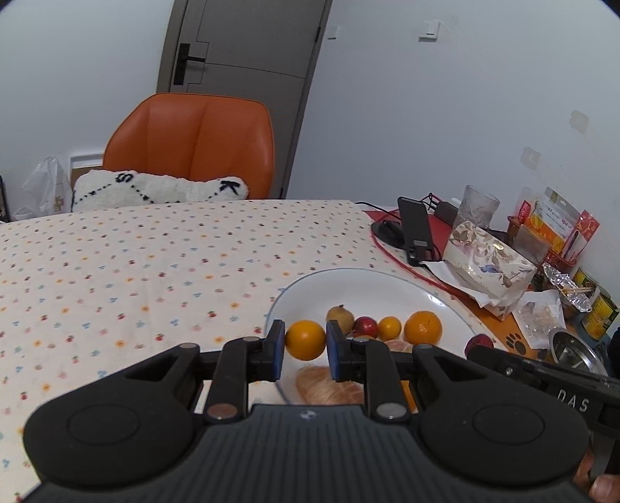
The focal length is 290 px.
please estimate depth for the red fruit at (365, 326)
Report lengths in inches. 9.7 inches
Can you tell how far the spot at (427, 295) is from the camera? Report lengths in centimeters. 28.9 centimeters
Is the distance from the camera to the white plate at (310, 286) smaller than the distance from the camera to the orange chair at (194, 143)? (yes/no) Yes
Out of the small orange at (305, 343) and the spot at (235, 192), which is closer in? The small orange at (305, 343)
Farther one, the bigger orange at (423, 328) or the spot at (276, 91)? The spot at (276, 91)
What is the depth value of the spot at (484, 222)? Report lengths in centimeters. 46.7 centimeters
